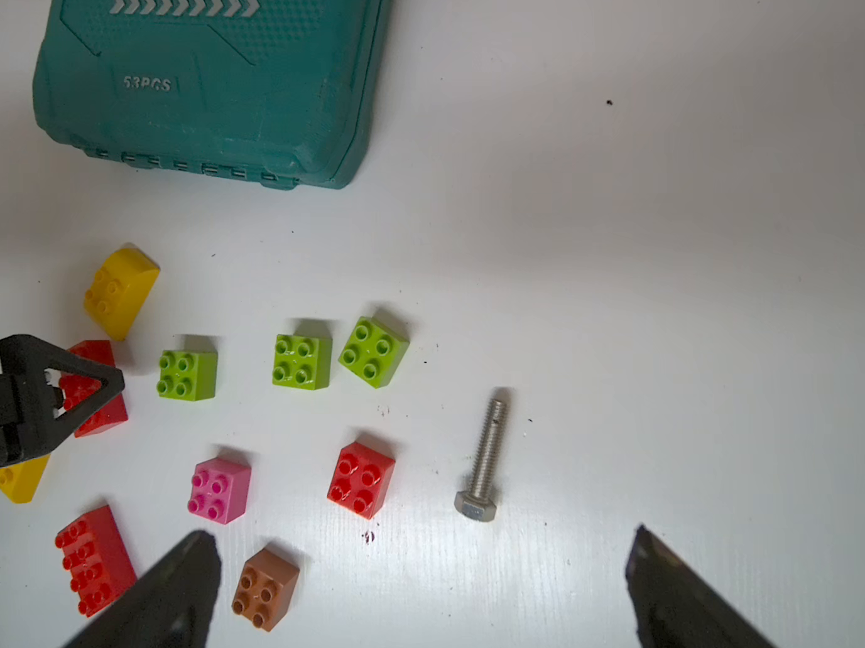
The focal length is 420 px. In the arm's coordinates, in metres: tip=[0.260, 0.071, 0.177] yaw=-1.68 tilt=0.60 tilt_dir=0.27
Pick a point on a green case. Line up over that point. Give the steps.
Green case: at (213, 116)
Where the gripper would land: (490, 437)
Error right in the picture ≈ -0.164 m
Error up in the picture ≈ 0.181 m
Picture right, in the arm's axes = (cos(yaw), sin(yaw)) = (cos(-1.68), sin(-1.68)) = (-0.109, -0.994)
Picture up, in the arm's axes = (-sin(yaw), cos(yaw)) = (0.994, -0.109)
Move = error right × picture right + error up × picture up = -0.164 × (-0.109, -0.994) + 0.181 × (0.994, -0.109) = (0.198, 0.143) m
New position = tip + move = (0.260, 0.071) + (0.198, 0.143) = (0.458, 0.214) m
Length of the move = √(0.198² + 0.143²) = 0.244 m
Lined up before moving (within 0.02 m)? 0.244 ≥ 0.02, so no
